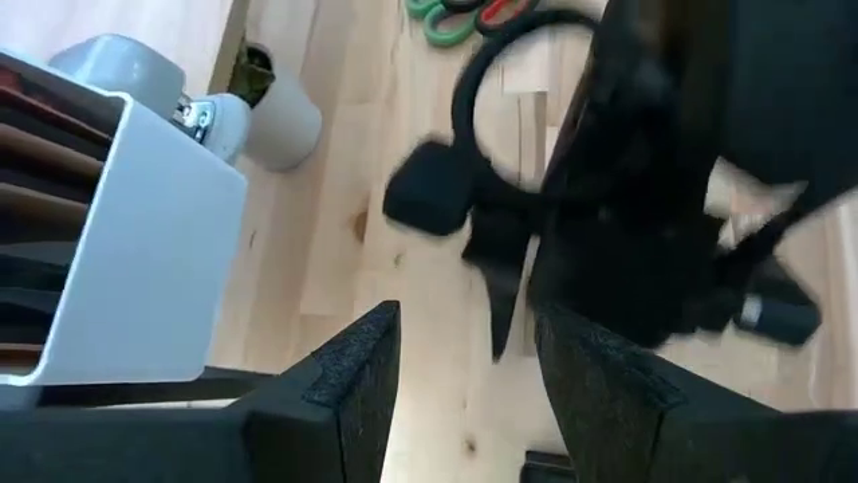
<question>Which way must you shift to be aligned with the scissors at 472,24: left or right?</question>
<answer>right</answer>
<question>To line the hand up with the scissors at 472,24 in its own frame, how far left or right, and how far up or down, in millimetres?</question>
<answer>21 right, 105 up</answer>
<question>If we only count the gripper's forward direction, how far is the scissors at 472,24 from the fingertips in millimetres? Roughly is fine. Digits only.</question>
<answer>298</answer>
